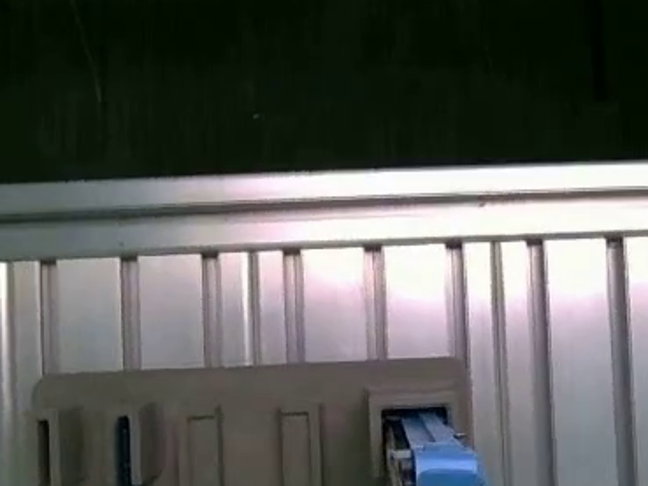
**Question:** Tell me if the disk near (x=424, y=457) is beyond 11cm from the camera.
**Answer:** Yes

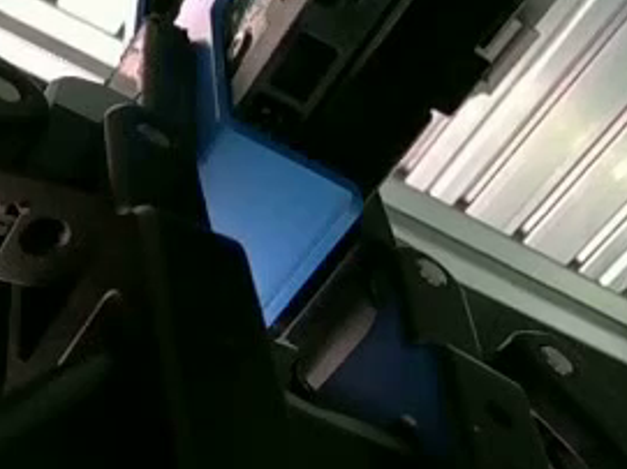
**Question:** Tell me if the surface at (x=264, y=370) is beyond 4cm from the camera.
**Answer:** Yes

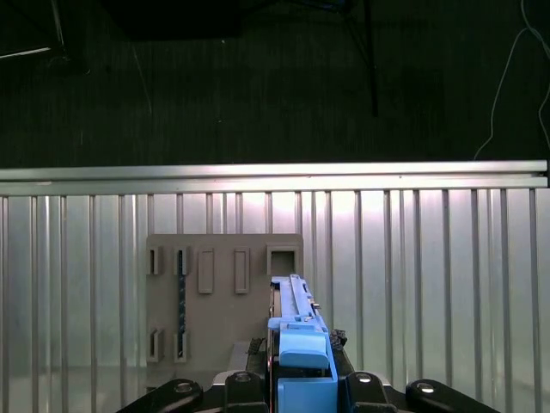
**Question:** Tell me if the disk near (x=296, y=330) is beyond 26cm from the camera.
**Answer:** No

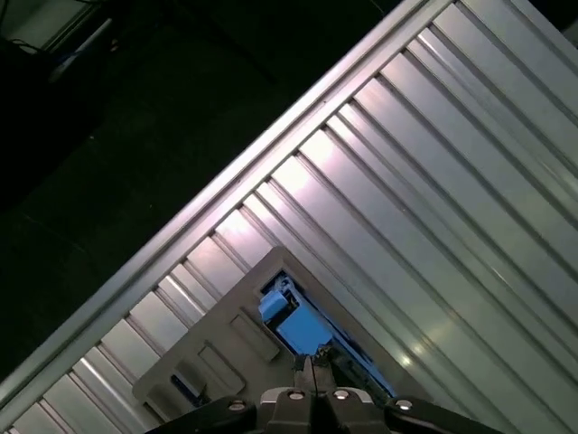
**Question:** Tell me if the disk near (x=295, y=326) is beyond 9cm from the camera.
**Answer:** Yes

